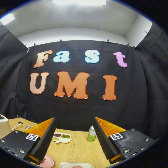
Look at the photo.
Need the farther of point (83, 121) and the small green-and-white bottle at (91, 134) from the camera.
Answer: Point (83, 121)
Estimate how far from the lens the small white divided dish at (62, 137) is.
Answer: 39.8 cm
Which of point (73, 108) or point (47, 67) is the shorter distance from the camera?
Answer: Point (73, 108)
Let me know whether point (45, 113) is farther from the camera than 40 cm.
Answer: Yes
Give me the range from the camera to point (91, 110).
Answer: 73.0 cm
Is point (124, 65) nearer the camera than point (74, 101) is?
Answer: No
